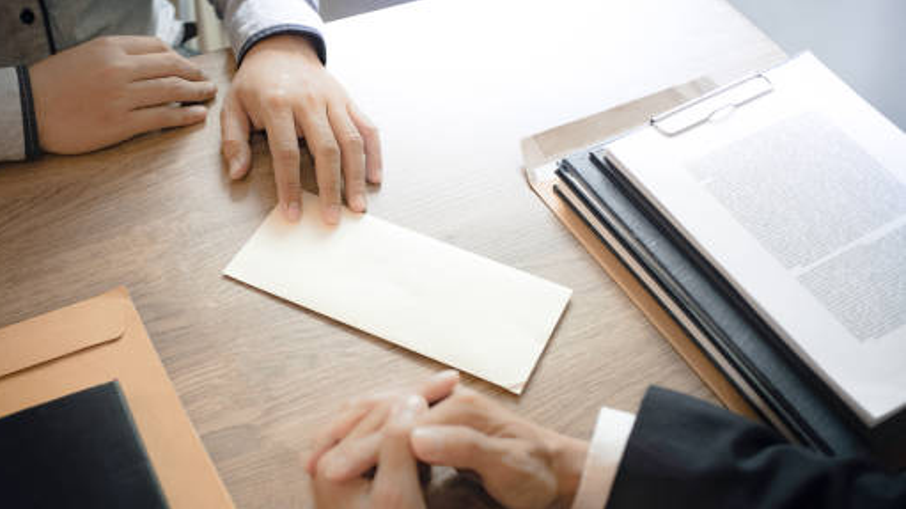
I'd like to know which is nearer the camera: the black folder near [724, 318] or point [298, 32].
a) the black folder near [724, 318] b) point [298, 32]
a)
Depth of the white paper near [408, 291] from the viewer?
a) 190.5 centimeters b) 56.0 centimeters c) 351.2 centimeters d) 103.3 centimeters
b)
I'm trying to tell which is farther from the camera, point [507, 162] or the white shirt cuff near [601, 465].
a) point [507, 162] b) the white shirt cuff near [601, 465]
a)
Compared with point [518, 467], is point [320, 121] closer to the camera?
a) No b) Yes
a)
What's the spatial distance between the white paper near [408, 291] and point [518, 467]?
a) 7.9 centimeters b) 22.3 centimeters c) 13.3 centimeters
c)
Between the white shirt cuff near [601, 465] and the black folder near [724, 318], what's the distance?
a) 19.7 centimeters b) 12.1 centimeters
b)
